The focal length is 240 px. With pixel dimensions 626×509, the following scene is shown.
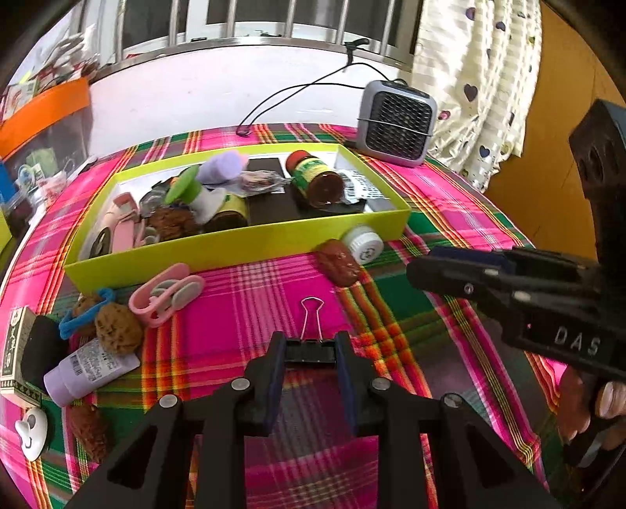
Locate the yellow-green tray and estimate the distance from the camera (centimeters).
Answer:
[243,250], 15.7 centimeters

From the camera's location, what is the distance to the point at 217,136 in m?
0.36

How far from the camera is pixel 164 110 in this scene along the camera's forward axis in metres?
0.40

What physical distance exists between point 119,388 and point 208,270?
10.2cm

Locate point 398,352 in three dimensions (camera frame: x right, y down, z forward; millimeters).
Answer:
(54, 47, 134)

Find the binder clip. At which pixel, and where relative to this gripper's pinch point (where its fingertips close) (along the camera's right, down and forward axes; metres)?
[310,351], offset (0.000, 0.005, -0.011)

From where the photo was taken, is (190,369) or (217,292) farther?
(217,292)

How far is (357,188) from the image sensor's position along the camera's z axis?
0.618 ft

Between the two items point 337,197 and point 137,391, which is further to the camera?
point 337,197

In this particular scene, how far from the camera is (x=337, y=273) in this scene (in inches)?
6.22

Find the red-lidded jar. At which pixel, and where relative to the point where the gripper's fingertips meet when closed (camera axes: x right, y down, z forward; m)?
(316,178), offset (0.005, -0.105, 0.036)

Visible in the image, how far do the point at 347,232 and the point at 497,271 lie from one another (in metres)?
0.11

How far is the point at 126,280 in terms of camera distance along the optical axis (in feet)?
0.44

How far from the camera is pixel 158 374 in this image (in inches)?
4.21

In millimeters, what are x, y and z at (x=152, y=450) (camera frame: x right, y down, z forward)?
(-44, 49, 43)

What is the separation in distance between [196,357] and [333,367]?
0.08 m

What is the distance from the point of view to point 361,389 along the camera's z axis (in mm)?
78

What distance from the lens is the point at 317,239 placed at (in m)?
0.17

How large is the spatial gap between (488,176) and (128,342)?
1148 millimetres

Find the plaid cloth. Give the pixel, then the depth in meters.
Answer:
[411,320], 0.150 meters

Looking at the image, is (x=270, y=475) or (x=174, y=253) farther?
(x=174, y=253)
